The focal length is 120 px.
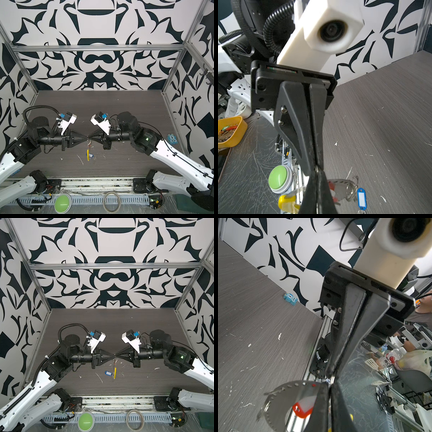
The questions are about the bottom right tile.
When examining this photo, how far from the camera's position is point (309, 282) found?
720 mm

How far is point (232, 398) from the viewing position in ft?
1.018

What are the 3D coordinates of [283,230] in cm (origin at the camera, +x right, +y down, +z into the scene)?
(-20.7, -44.6, 60.4)

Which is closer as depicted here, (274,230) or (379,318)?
(379,318)

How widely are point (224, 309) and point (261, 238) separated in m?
0.438

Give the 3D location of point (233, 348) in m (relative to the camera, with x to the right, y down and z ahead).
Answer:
(-0.272, 0.064, 0.374)

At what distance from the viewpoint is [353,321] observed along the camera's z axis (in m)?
0.103

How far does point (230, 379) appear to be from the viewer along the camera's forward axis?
1.081 ft

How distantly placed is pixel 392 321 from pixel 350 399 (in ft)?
1.611

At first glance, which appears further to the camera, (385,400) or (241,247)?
(241,247)

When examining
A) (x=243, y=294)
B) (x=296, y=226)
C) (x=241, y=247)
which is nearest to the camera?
(x=243, y=294)

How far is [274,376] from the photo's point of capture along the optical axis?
397mm

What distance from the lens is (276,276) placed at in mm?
739

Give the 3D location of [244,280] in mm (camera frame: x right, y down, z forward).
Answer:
(-365, -189, 553)

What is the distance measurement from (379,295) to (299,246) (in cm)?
65.6

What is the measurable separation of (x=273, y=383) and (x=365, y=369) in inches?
20.24

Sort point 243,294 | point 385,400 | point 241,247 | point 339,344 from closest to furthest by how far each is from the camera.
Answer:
point 339,344 → point 243,294 → point 385,400 → point 241,247

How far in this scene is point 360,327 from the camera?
10.2 cm

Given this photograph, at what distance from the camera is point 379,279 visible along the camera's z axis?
125 mm

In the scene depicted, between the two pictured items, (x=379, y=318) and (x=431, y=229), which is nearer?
(x=431, y=229)

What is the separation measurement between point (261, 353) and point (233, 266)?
0.430m

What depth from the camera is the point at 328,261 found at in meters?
0.634

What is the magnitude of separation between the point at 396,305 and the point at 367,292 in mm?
38
